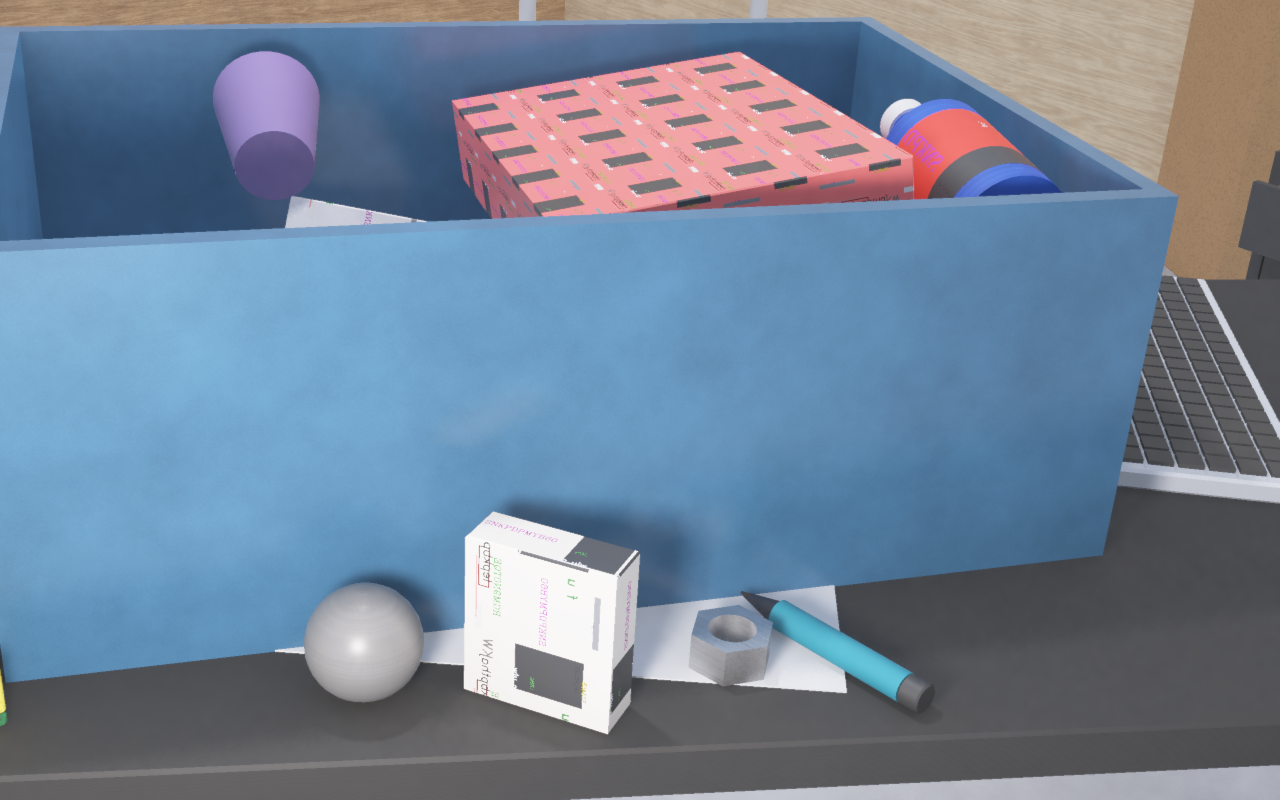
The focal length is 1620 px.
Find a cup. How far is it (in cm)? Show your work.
Location: (269, 122)
Endpoints: (225, 139), (318, 109)
Apparent span = √((318 − 225)² + (139 − 109)²) = 98 px
Real span ≈ 6.3 cm
Distance from the camera = focal length × real span / apparent span = 1620 × 6.3 / 98 = 104.1 cm
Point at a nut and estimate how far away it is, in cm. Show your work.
Location: (730, 645)
Endpoints: (691, 641), (769, 649)
Apparent span = √((769 − 691)² + (649 − 641)²) = 78 px
Real span ≈ 3.9 cm
Distance from the camera = focal length × real span / apparent span = 1620 × 3.9 / 78 = 81.0 cm
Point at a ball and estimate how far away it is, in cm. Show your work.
Location: (363, 642)
Endpoints: (304, 642), (423, 642)
Apparent span = 423 − 304 = 119 px
Real span ≈ 5.5 cm
Distance from the camera = focal length × real span / apparent span = 1620 × 5.5 / 119 = 74.9 cm
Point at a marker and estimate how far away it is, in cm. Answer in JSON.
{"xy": [845, 652], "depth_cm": 81.7}
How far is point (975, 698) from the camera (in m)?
0.812
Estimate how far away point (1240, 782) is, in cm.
197.2
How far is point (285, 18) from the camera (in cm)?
458.0
